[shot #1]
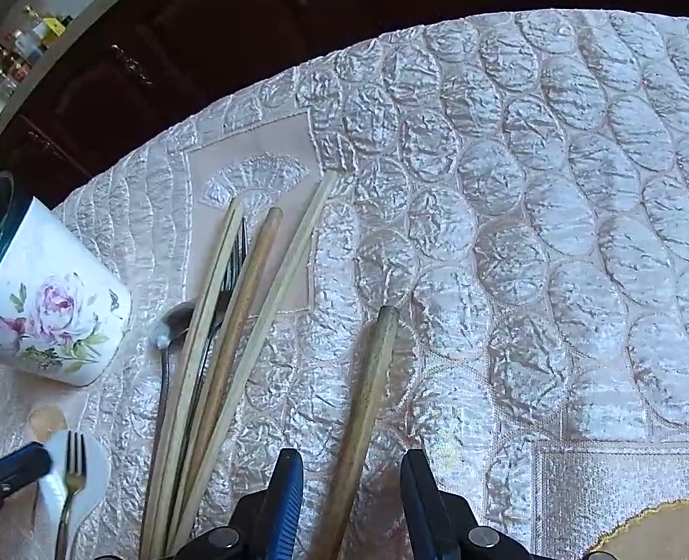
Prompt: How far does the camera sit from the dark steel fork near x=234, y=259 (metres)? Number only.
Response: 0.223

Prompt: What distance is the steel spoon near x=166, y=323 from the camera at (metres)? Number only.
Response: 0.229

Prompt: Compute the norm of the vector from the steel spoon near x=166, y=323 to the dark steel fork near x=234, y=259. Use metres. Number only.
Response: 0.060

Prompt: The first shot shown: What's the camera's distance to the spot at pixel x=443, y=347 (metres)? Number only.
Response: 0.149

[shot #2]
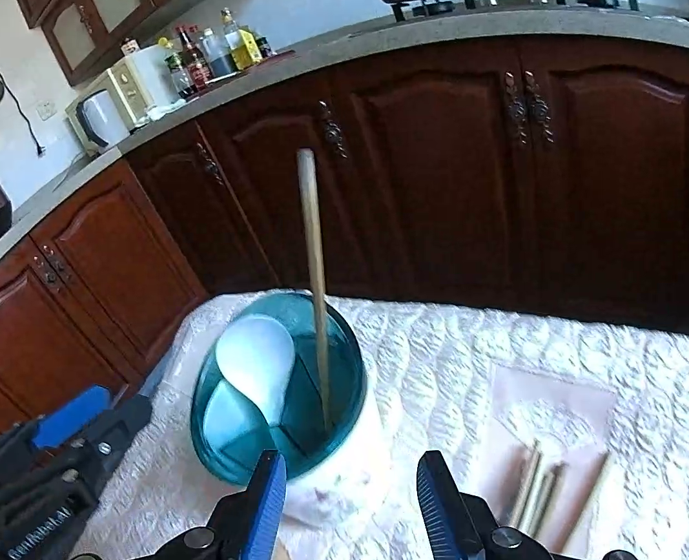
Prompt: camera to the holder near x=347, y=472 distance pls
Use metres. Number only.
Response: 0.207

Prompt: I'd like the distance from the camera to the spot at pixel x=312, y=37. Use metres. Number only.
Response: 1.207

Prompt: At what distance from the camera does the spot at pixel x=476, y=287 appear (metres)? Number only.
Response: 0.946

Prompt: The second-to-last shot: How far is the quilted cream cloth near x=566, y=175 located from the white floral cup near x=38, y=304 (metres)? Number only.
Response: 0.299

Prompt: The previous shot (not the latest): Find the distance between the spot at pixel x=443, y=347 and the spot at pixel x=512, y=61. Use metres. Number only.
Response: 0.160

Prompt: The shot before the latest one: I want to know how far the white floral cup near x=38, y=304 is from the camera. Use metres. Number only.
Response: 0.193

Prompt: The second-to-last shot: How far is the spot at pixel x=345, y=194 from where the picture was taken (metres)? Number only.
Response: 0.213

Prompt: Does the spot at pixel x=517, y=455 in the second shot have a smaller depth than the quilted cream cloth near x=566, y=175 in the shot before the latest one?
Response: no

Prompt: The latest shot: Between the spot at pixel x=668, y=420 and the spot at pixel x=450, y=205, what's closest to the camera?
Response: spot at pixel x=668, y=420

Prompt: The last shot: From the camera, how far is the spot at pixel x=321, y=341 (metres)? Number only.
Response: 0.229

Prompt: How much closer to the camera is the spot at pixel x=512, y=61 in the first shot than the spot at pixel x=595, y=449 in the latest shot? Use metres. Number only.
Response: 0.045

